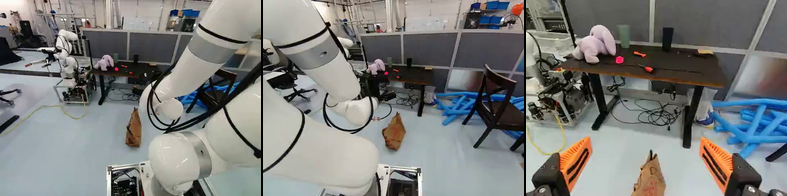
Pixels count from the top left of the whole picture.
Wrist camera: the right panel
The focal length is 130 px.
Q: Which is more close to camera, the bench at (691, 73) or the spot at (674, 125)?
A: Looks like the bench at (691, 73).
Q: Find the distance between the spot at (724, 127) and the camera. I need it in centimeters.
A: I'd say 126.4 centimeters.
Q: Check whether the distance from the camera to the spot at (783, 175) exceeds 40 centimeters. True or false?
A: True
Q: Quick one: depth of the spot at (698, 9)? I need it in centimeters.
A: 113.1 centimeters or so.
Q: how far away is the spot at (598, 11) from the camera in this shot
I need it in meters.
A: The depth is 1.214 meters.
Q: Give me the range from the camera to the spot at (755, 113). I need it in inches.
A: It's roughly 53.1 inches from the lens.
